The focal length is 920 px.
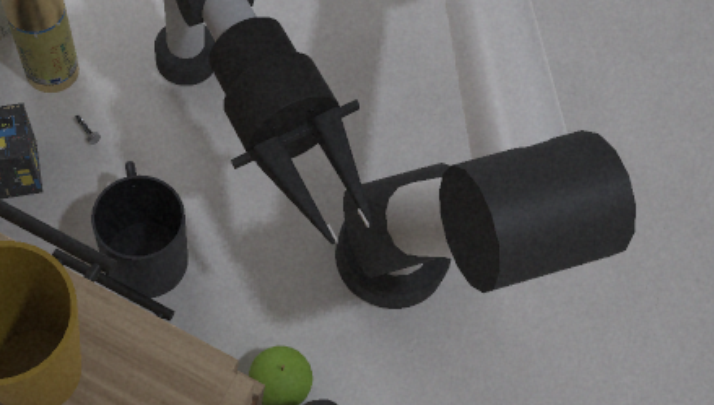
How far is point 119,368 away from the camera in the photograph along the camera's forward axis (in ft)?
1.70

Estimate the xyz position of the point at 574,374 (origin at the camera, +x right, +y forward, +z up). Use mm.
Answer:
(218, 952, -175)

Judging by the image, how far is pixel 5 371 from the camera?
0.51 metres

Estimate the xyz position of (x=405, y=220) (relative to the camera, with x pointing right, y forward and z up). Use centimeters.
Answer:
(4.1, 79.9, -1.6)

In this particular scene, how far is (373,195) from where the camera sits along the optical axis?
2.826ft

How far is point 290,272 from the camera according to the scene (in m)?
0.96

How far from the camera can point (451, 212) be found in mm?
655

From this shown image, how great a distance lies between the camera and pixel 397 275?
0.94 metres

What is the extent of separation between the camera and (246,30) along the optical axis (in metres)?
0.76

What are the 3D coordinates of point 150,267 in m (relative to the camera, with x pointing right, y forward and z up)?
(-0.196, 0.856, -0.062)

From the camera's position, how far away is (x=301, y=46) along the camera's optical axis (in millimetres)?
1092

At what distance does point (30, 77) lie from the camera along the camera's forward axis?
1001 millimetres
